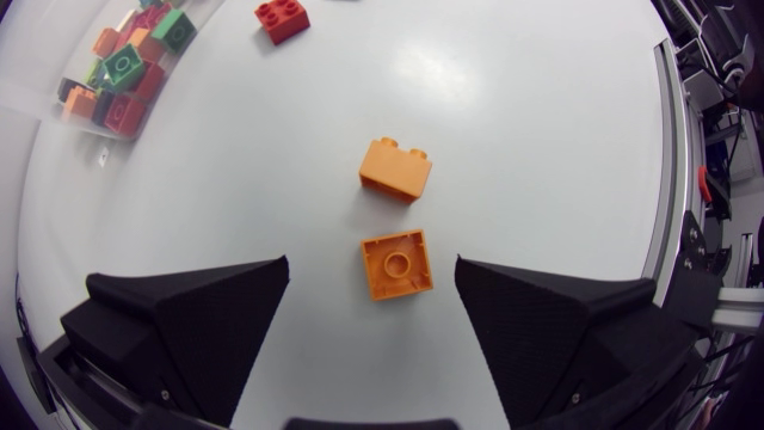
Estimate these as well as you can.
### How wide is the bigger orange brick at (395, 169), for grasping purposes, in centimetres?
Close to 2.0 centimetres.

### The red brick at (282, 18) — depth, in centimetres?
The depth is 15.5 centimetres.

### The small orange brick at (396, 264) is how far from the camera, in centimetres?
Somewhere near 13.7 centimetres.

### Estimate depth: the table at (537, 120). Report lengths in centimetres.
It's about 16.3 centimetres away.

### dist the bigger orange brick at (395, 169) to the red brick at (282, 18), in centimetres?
That's roughly 13.8 centimetres.

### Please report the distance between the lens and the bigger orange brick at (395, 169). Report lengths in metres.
Around 0.128 metres.

